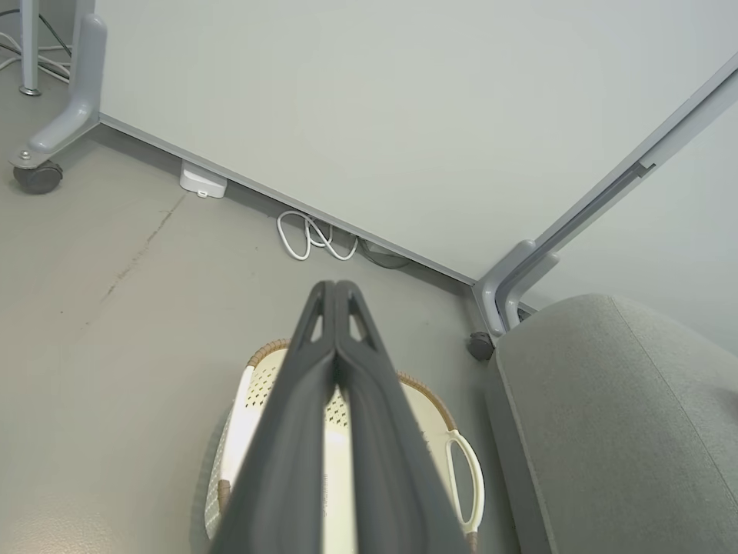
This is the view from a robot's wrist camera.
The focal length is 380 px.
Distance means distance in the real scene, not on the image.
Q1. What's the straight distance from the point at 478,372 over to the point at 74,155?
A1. 94.1 cm

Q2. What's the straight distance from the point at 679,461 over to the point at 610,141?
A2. 56.3 cm

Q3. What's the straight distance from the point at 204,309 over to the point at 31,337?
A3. 22.6 cm

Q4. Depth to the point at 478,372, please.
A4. 86.6 cm

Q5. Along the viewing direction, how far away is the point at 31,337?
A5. 44.0 cm

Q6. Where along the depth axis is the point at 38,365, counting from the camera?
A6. 42.7 cm

